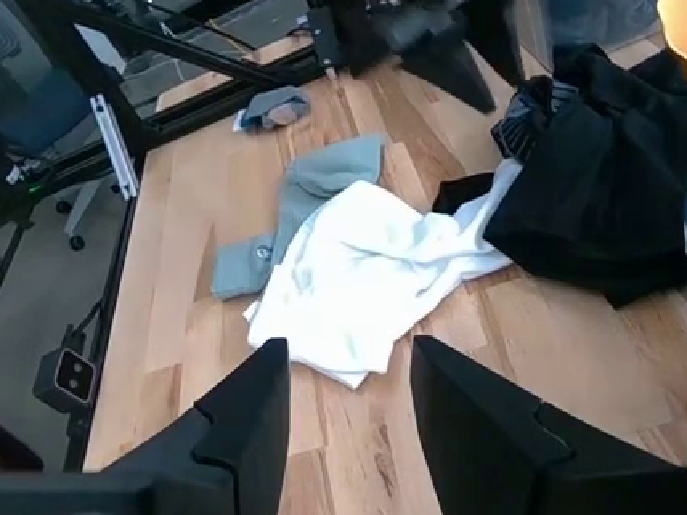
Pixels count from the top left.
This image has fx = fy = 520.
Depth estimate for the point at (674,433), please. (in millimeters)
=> 317 millimeters
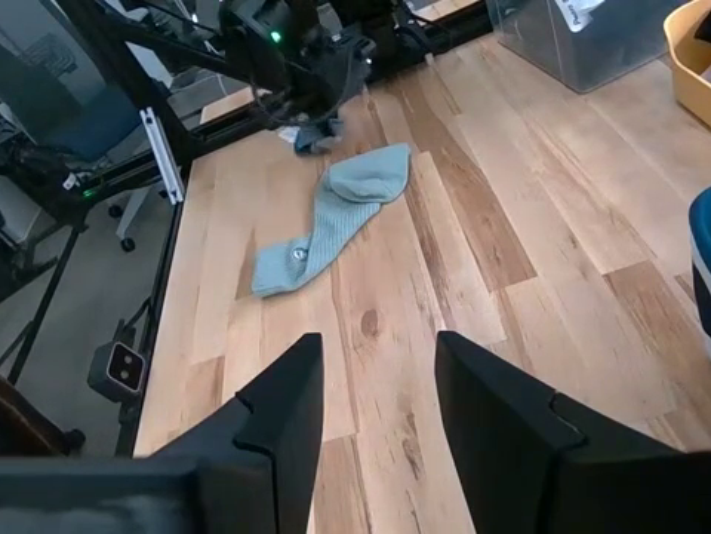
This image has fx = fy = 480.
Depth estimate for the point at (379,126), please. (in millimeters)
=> 661 millimeters
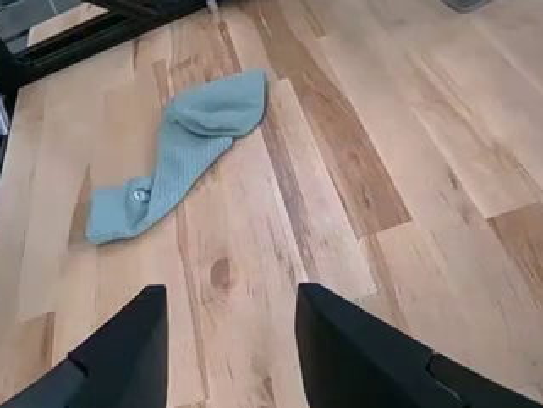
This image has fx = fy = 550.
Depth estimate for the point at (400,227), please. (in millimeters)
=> 432 millimeters
